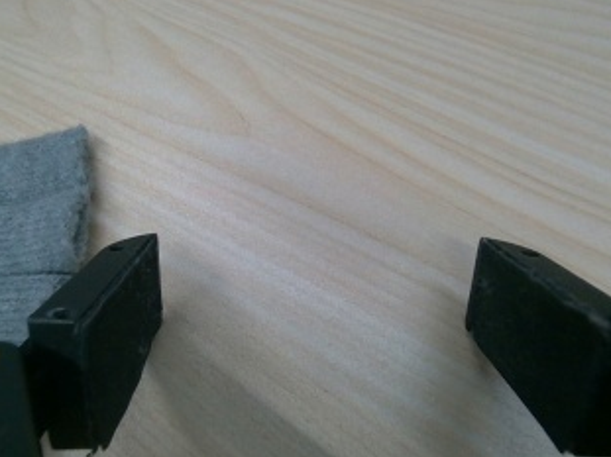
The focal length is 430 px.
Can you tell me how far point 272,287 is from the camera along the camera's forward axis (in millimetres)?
108

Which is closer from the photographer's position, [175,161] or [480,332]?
[480,332]

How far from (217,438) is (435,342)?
0.05m

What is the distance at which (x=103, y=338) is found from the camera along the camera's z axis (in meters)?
0.06

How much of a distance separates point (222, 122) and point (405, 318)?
80mm

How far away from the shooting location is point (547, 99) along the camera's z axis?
147mm

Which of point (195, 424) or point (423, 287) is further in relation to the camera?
point (423, 287)

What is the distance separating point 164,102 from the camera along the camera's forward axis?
0.449 ft

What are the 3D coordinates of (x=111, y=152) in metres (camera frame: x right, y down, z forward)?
(-0.059, -0.023, 0.125)

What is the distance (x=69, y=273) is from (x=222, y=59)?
96 mm

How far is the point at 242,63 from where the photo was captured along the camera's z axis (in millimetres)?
149

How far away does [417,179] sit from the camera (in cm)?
12.9

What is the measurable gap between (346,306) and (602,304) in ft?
0.17

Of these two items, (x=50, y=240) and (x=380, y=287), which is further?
(x=380, y=287)

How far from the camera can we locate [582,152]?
0.14m

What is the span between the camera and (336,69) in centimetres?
15.0

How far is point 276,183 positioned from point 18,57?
107 millimetres

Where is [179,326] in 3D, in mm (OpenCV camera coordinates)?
(-30, 24, 101)

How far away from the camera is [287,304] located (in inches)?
4.17

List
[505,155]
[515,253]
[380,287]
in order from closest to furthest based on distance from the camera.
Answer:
[515,253], [380,287], [505,155]

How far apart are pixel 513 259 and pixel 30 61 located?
0.16m

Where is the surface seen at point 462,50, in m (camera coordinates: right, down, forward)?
(0.057, -0.065, 0.160)

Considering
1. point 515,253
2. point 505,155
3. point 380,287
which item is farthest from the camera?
point 505,155
